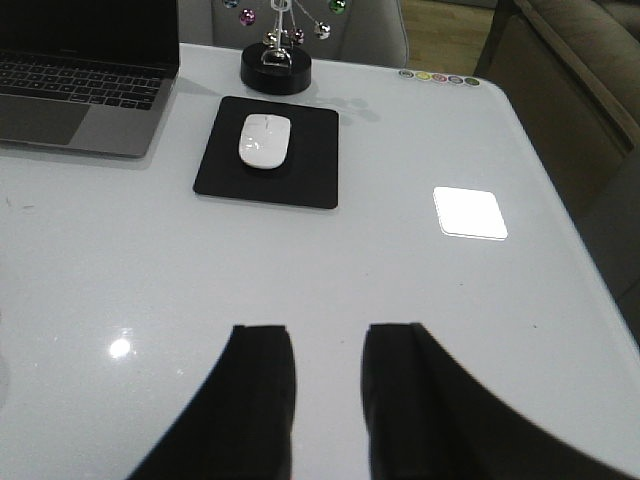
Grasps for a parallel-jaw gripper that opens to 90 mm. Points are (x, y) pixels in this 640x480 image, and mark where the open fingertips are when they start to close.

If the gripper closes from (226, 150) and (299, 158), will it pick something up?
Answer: Yes

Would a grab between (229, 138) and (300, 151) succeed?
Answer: Yes

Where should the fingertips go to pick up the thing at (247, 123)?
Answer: [[233, 143], [296, 151]]

